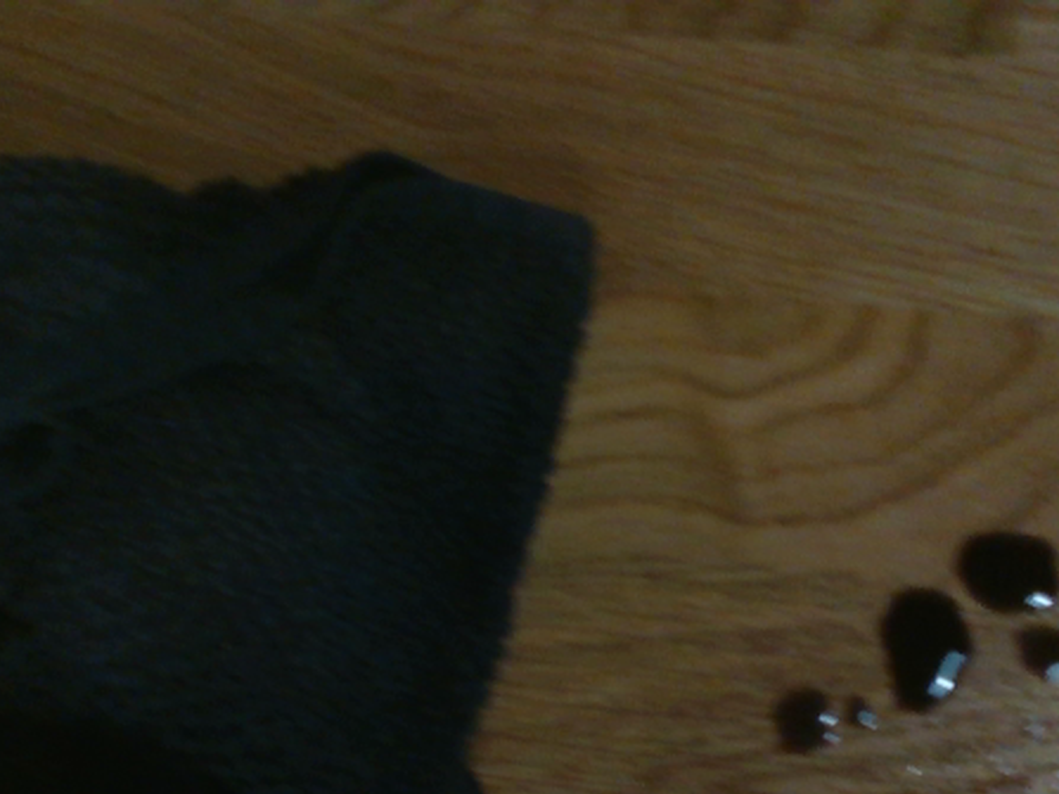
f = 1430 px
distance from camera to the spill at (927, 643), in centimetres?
~25.8 cm
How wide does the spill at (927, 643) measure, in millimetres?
~15 mm
